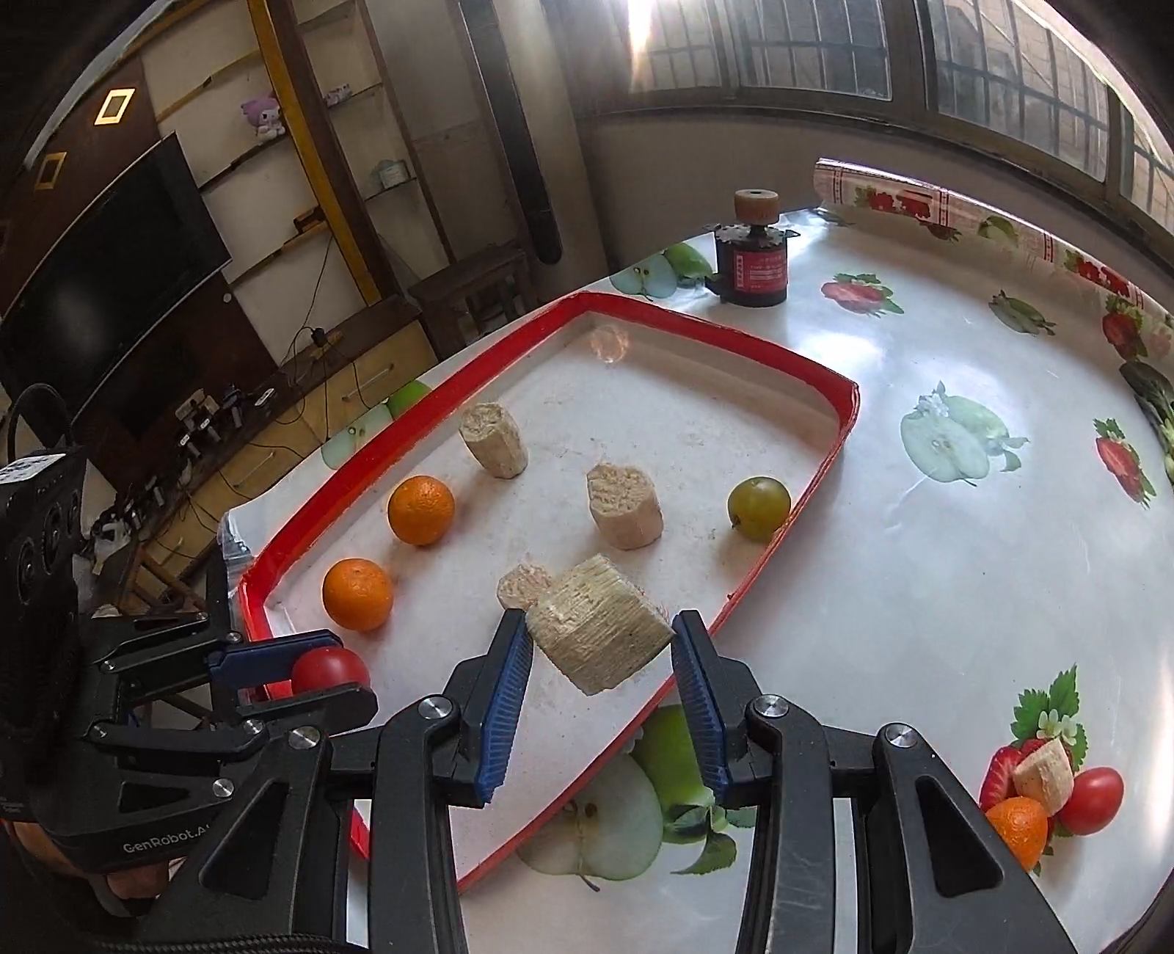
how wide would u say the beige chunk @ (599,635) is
3.2 cm
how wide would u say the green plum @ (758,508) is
2.6 cm
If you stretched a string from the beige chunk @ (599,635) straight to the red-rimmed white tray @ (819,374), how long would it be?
18.9 cm
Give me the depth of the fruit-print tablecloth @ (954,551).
16.4 cm
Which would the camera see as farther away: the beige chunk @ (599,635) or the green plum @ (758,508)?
The green plum
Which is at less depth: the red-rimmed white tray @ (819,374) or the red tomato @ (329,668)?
The red tomato
